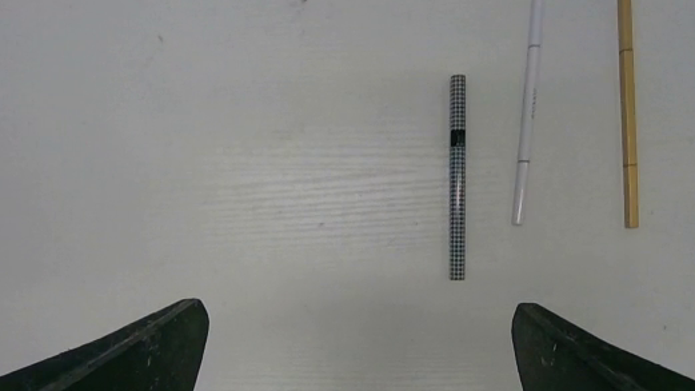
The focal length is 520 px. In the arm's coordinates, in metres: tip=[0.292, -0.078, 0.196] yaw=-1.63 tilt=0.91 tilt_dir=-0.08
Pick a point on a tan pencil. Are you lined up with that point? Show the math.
Tan pencil: at (626, 10)
Going straight down, the gripper lands at: (362, 285)
Error right in the image ~ 0.166 m
Error up in the image ~ 0.175 m
Image right, in the arm's axes = (cos(yaw), sin(yaw)) = (cos(-1.63), sin(-1.63)) = (-0.059, -0.998)
Image up, in the arm's axes = (-sin(yaw), cos(yaw)) = (0.998, -0.059)
Move = error right * image right + error up * image up = 0.166 * (-0.059, -0.998) + 0.175 * (0.998, -0.059) = (0.165, -0.176) m
New position = tip + move = (0.292, -0.078) + (0.165, -0.176) = (0.457, -0.254) m
Length of the move = sqrt(0.165**2 + (-0.176)**2) = 0.241 m
Lined up (within 0.02 m)? 0.241 >= 0.02, so no
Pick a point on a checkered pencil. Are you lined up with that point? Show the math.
Checkered pencil: at (459, 82)
Going straight down, the gripper lands at: (362, 285)
Error right in the image ~ 0.061 m
Error up in the image ~ 0.128 m
Image right, in the arm's axes = (cos(yaw), sin(yaw)) = (cos(-1.63), sin(-1.63)) = (-0.059, -0.998)
Image up, in the arm's axes = (-sin(yaw), cos(yaw)) = (0.998, -0.059)
Move = error right * image right + error up * image up = 0.061 * (-0.059, -0.998) + 0.128 * (0.998, -0.059) = (0.124, -0.068) m
New position = tip + move = (0.292, -0.078) + (0.124, -0.068) = (0.416, -0.146) m
Length of the move = sqrt(0.124**2 + (-0.068)**2) = 0.141 m
Lined up (within 0.02 m)? 0.141 >= 0.02, so no
